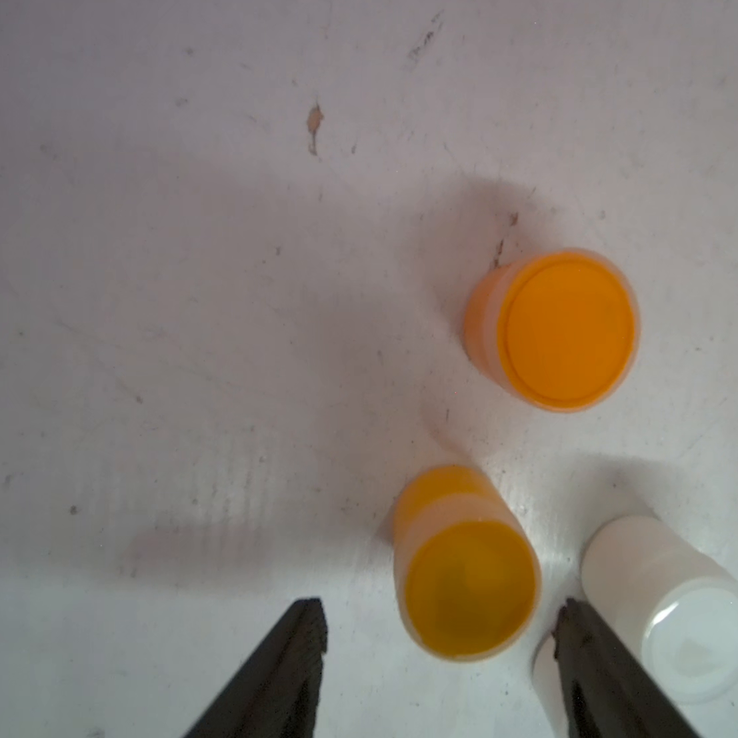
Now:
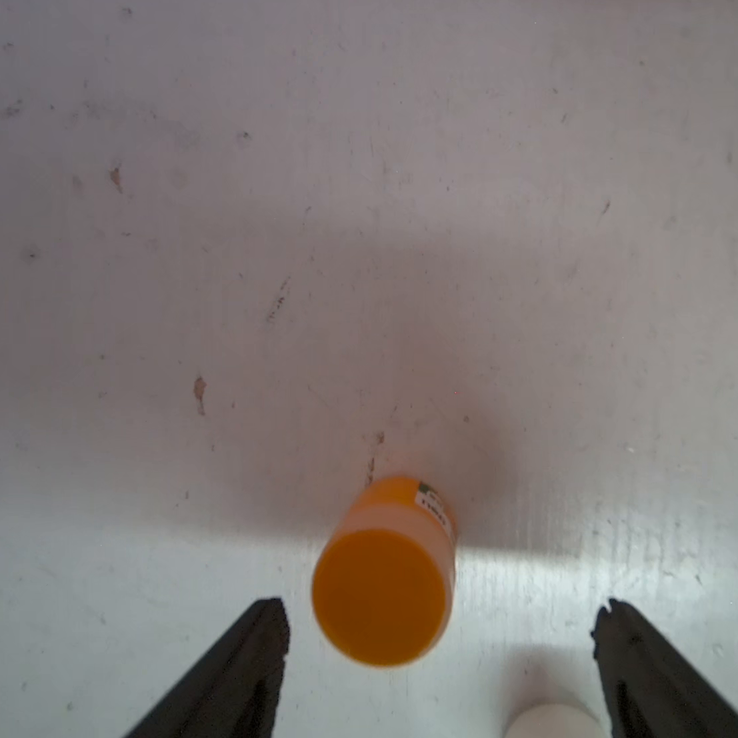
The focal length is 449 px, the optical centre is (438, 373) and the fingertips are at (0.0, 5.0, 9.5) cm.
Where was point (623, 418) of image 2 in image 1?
out of view
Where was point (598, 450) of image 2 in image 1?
[714, 268]
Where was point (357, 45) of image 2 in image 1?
out of view
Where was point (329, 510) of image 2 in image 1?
[447, 292]
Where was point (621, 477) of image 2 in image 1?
[728, 297]
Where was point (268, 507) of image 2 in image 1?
[377, 278]
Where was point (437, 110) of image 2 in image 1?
out of view
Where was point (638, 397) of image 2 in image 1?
out of view
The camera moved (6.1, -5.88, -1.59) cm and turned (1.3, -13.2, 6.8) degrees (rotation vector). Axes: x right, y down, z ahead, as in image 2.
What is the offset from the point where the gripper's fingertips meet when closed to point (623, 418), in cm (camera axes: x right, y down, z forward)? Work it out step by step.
Same point in image 1: out of view, so can't triangulate
Estimated depth ≈ 12.7 cm
Right of the camera = (x - centre x) · depth / focal length = (623 - 438) · 12.7 / 449 = 5.2 cm
Down from the camera = (y - centre y) · depth / focal length = (418 - 373) · 12.7 / 449 = 1.3 cm
Offset = (right, down, depth) - fingertips = (5.2, 1.3, 12.7) - (0.0, 5.0, 9.5) = (5.2, -3.7, 3.2) cm
Would the fingertips close on that exact spot? no
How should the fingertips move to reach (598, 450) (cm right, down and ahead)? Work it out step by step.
Same point in image 1: (714, 268)
Lens distortion: small
Without the rotation = (714, 268) rotated by (-1.3, 13.2, -6.8) degrees = (862, 215)
Shift in x = 862 - 598 = 264 px
Pixels from centre = 862 - 438 = 424 px
Depth = (focal length · move right - pixels from centre · move ahead) / shift = (449 · 6.1 - 424 · (-1.59)) / 264 = (2738.9 - (-674.16)) / 264 = 3413.06 / 264 = 12.9 cm
Right of the camera = (x - centre x) · depth / focal length = (598 - 438) · 12.9 / 449 = 4.6 cm
Down from the camera = (y - centre y) · depth / focal length = (450 - 373) · 12.9 / 449 = 2.2 cm
Offset = (right, down, depth) - fingertips = (4.6, 2.2, 12.9) - (0.0, 5.0, 9.5) = (4.6, -2.8, 3.4) cm
Would the fingertips close on that exact spot? no
